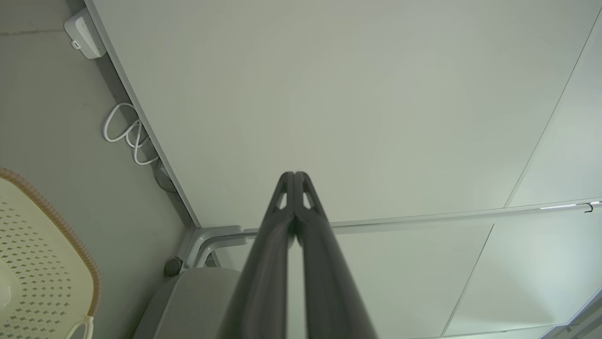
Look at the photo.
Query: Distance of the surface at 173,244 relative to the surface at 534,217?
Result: Roughly 135.5 centimetres in a straight line.
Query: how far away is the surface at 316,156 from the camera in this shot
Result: I'd estimate 71.7 centimetres.
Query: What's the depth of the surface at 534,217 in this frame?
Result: Roughly 81.7 centimetres.
